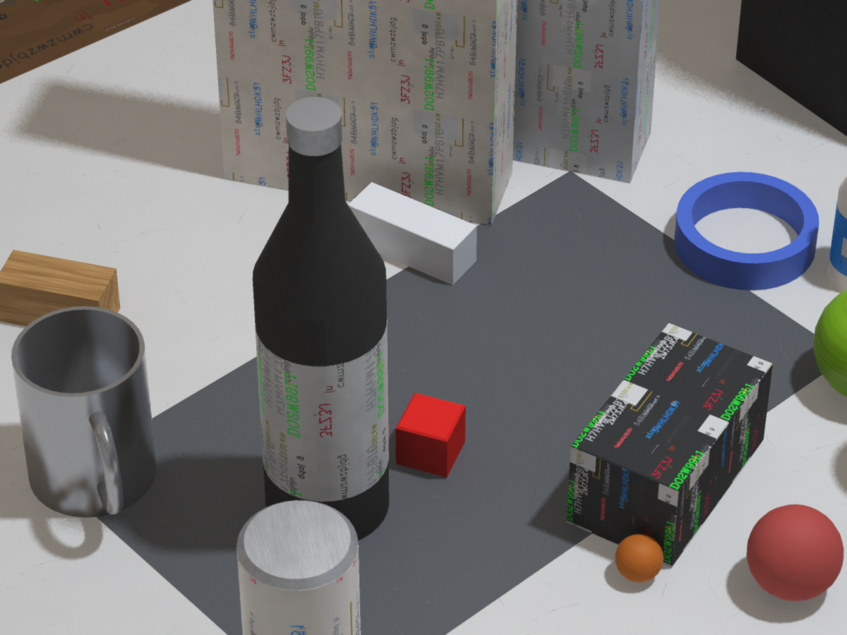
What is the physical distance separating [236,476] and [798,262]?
1.349 feet

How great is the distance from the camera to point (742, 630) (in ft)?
5.080

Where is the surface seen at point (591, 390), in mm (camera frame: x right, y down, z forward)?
(108, 47, 1698)

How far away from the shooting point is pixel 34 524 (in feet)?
5.287

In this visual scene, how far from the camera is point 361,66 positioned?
5.763 feet

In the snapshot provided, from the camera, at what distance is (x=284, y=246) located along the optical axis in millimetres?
1466

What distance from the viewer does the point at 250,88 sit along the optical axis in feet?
5.890

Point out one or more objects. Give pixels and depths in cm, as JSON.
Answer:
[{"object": "block", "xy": [416, 233], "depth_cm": 176.3}, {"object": "mug", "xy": [87, 430], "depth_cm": 156.6}]

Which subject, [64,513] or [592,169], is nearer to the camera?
[64,513]

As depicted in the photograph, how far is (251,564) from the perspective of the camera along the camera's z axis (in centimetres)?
142.3

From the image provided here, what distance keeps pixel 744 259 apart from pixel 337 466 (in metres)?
0.356

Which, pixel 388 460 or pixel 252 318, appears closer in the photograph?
pixel 388 460

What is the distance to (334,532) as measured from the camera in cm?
144.0

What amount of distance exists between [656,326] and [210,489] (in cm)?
32.1

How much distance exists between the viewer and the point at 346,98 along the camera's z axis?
5.833 feet

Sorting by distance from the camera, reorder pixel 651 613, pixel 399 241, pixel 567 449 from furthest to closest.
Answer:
pixel 399 241
pixel 567 449
pixel 651 613

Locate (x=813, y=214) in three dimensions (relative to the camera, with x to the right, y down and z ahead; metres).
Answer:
(0.264, -0.070, 1.791)

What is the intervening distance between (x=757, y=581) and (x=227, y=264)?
44.8cm
